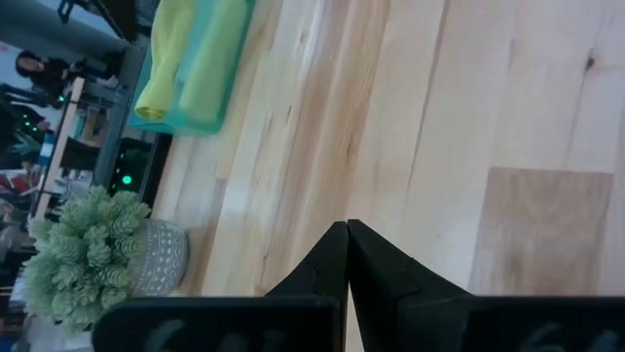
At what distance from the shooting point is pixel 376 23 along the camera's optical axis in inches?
9.41

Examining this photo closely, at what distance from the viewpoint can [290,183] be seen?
0.271m

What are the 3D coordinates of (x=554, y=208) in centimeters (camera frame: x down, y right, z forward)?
(1.3, 10.4, 13.7)

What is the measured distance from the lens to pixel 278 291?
60mm

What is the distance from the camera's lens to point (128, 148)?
2537mm

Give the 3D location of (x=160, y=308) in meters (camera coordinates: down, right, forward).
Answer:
(0.014, -0.017, 0.035)

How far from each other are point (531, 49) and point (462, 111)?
43 millimetres

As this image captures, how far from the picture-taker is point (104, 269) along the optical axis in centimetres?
30.1

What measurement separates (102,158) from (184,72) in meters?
2.765

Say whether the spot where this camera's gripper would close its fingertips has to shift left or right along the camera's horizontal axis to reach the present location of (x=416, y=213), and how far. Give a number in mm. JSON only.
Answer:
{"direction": "right", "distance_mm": 48}

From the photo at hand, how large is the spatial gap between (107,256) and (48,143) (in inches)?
113.93

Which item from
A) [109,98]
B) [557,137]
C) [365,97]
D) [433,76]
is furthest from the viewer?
[109,98]

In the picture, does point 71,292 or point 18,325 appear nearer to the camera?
point 71,292

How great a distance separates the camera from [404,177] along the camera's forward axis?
0.193 metres

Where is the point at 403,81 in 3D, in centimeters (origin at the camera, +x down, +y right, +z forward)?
(-6.5, 5.9, 20.9)

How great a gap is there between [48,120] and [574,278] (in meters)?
3.475

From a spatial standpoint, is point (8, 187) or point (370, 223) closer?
point (370, 223)

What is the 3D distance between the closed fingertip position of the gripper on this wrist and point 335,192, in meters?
0.123

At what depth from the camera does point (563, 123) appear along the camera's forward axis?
0.141 meters

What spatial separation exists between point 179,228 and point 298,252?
205 mm

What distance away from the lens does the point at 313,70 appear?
11.13 inches

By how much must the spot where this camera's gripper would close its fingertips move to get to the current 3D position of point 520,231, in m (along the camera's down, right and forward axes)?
(0.005, 0.084, 0.035)

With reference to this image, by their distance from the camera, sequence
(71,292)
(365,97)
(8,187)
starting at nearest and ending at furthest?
(365,97) → (71,292) → (8,187)

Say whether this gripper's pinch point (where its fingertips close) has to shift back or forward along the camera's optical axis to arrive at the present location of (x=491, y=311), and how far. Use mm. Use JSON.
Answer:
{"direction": "back", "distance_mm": 75}

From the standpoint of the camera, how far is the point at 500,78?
165mm

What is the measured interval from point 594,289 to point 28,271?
409 millimetres

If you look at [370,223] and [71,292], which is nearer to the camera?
[370,223]
